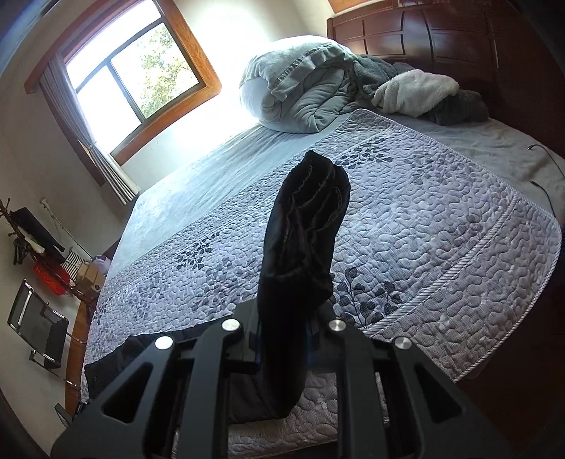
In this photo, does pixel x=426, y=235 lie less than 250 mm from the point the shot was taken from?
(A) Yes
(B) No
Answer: (B)
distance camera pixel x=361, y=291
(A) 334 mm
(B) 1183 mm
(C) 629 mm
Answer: (A)
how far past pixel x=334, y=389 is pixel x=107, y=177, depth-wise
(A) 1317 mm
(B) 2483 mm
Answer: (A)
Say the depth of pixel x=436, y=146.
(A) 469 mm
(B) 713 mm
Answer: (A)
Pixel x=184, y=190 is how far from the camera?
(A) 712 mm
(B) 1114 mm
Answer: (B)
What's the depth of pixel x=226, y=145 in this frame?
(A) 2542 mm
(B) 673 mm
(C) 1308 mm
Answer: (C)
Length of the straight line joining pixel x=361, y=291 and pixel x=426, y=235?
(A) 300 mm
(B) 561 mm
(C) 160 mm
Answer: (C)
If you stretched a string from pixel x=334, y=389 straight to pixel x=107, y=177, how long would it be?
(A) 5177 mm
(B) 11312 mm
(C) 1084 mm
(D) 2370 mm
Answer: (D)
